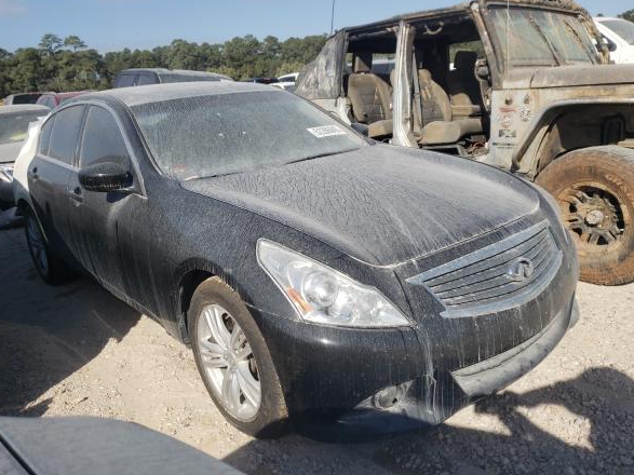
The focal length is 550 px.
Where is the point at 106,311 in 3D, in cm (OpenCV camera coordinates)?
(-160, 56, 418)

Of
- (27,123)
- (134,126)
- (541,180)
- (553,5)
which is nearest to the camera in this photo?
(134,126)

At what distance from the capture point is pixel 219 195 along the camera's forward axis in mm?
2706

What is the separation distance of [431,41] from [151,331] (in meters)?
4.49

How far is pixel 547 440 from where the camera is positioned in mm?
2430

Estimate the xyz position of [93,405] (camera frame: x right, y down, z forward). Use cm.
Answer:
(-121, 91, 299)

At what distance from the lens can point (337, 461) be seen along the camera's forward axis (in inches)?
94.7

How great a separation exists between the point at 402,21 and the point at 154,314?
143 inches

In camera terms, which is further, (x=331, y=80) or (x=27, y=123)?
(x=27, y=123)

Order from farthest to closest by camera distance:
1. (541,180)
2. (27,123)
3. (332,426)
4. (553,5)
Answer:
(27,123) → (553,5) → (541,180) → (332,426)

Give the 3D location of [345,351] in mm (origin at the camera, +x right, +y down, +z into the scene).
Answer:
(104, 422, 2059)

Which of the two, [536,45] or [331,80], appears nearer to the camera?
[536,45]

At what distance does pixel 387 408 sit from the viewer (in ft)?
6.99

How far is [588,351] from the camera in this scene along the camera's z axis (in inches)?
122

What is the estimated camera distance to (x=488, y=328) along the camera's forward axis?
2221 millimetres

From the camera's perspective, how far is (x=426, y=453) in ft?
7.91

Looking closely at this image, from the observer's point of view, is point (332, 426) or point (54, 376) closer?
point (332, 426)

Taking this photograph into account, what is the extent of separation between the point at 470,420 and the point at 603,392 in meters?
0.71

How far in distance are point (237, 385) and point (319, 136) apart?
178 centimetres

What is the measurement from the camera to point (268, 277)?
2.21 metres

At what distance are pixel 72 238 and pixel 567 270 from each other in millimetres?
3118

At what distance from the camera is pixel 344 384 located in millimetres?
2085

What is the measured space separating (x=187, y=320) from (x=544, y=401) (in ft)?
5.91
